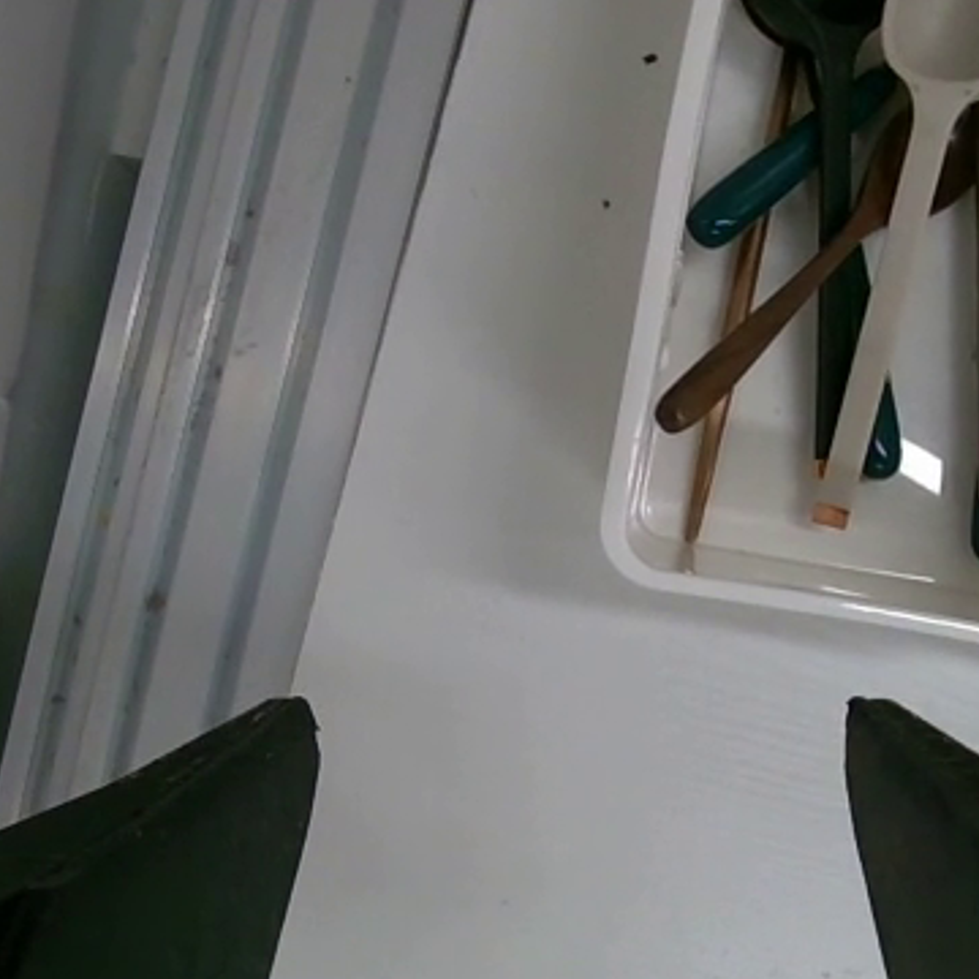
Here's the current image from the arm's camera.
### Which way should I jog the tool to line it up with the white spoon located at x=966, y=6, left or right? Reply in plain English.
Aligning the TCP with the white spoon located at x=966, y=6 requires a shift to the right.

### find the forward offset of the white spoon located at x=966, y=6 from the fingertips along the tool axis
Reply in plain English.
For the fingertips to be even with the white spoon located at x=966, y=6, the arm must advance 9.8 in.

